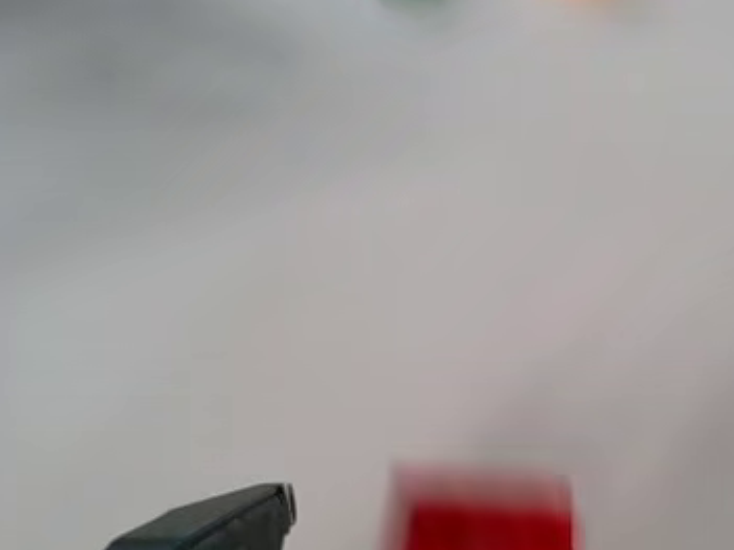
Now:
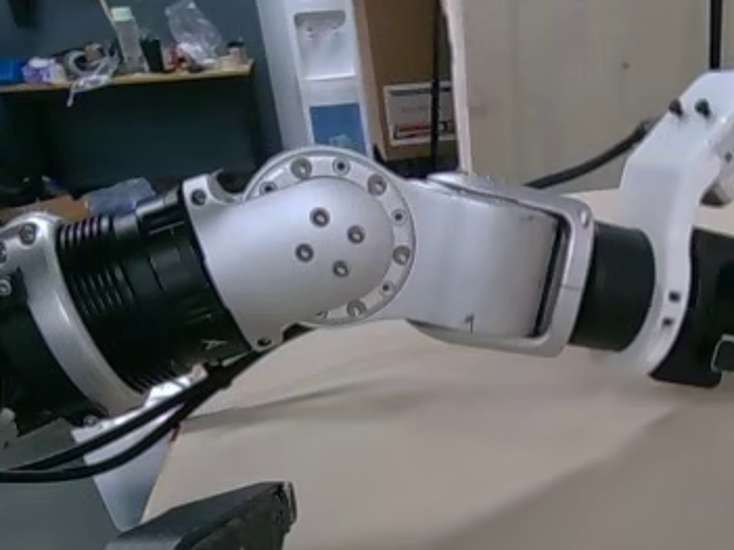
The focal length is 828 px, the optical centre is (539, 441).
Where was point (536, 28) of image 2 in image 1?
out of view
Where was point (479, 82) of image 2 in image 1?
out of view
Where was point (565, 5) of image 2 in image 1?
out of view
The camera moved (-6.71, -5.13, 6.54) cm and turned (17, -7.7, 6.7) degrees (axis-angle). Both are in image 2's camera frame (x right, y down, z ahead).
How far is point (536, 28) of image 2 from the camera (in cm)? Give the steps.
Same point in image 1: out of view, so can't triangulate
Depth ≈ 106.0 cm
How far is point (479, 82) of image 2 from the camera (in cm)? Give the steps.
Same point in image 1: out of view, so can't triangulate
Depth ≈ 108.7 cm
